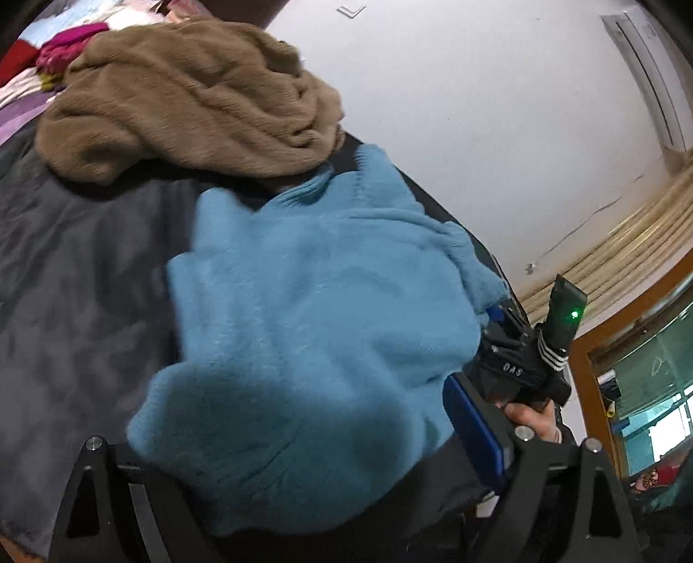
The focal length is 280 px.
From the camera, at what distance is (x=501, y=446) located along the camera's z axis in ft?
0.20

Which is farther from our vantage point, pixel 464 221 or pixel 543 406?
pixel 464 221

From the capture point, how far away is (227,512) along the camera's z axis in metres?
0.07

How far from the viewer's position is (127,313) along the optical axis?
0.11 meters

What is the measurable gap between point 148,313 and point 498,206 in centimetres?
136.9

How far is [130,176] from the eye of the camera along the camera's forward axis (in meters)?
0.15

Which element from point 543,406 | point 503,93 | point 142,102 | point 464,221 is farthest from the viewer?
point 464,221

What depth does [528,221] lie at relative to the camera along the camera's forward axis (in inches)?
45.17

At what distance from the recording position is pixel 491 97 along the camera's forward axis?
2.820 ft

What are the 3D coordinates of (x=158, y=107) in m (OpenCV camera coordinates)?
(-0.124, -0.118, 0.127)

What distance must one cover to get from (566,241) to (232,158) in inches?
62.48

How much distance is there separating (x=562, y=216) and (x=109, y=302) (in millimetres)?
1593

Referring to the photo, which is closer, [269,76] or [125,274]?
[125,274]

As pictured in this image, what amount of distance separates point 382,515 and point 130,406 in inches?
6.51

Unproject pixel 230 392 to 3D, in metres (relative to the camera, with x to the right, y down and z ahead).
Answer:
(-0.043, 0.041, 0.091)

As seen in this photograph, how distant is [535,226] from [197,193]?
144.8 centimetres

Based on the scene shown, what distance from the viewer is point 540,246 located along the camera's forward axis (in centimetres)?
120.0

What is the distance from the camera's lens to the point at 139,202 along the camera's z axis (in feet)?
0.50

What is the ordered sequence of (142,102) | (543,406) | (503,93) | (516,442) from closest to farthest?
(516,442) → (142,102) → (543,406) → (503,93)

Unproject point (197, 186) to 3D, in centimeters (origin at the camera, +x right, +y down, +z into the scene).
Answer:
(-12.0, -7.9, 19.4)

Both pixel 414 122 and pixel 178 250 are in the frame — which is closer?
pixel 178 250

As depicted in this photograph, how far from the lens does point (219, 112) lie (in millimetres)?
157
